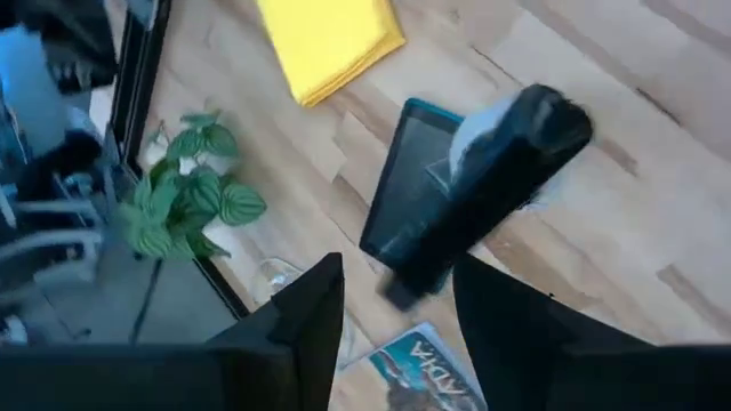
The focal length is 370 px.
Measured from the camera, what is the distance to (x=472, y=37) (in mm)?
337

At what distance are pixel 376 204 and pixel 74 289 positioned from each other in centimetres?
258.5

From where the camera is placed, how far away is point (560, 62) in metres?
0.307

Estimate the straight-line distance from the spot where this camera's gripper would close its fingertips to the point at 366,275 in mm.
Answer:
375

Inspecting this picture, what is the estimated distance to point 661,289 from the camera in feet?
1.035

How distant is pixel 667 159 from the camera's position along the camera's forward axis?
287mm

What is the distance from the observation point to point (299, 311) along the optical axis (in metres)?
0.070

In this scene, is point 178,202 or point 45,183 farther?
point 45,183

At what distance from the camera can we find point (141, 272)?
8.312ft

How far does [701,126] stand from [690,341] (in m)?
0.184

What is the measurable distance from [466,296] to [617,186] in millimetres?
289

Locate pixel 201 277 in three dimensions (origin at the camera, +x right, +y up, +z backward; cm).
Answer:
(-30.9, -12.8, -68.3)

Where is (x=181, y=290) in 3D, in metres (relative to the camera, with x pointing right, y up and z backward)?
(-1.195, -0.521, -2.346)

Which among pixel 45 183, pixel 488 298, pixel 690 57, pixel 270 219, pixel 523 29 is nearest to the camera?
pixel 488 298

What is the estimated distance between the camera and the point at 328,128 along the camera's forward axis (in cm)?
45.0

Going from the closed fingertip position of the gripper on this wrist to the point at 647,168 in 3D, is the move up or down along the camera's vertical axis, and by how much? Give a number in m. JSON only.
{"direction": "up", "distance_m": 0.052}

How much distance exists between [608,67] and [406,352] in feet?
1.228

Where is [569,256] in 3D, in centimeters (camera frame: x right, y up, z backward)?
(19.0, -4.5, -34.7)

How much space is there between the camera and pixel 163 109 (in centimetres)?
62.0

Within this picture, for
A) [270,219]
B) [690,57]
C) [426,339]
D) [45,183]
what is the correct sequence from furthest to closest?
[45,183] → [270,219] → [426,339] → [690,57]

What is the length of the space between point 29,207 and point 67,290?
0.529 meters

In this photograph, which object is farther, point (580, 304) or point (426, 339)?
point (426, 339)

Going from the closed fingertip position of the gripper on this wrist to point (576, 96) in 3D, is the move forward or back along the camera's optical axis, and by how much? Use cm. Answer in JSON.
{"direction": "forward", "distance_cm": 19.7}

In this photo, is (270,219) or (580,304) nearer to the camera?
(580,304)

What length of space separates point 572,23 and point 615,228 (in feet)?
0.580

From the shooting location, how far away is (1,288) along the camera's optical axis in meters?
1.947

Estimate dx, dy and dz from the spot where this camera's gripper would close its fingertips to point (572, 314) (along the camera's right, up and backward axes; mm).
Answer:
(29, -1, 40)
